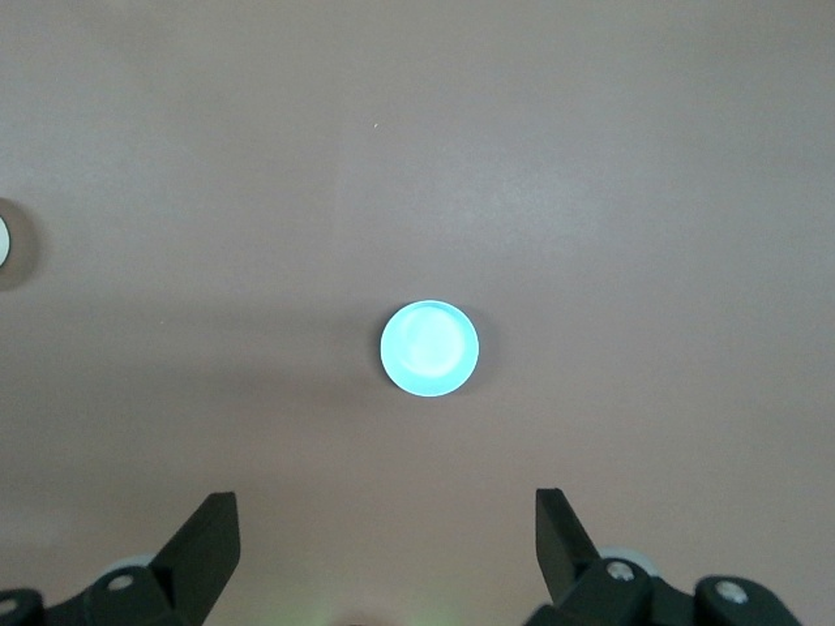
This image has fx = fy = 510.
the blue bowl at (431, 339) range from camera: 65 cm
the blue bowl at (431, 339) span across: 12 cm
